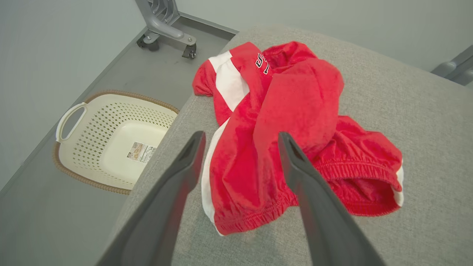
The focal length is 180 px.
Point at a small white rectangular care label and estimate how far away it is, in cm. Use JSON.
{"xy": [142, 150], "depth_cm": 60.1}
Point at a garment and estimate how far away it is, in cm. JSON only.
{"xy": [275, 88], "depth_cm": 18.8}
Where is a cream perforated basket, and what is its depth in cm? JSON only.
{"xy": [105, 150], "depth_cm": 58.2}
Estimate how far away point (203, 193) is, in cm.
18.6
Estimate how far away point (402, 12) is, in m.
0.444
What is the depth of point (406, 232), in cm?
17.9
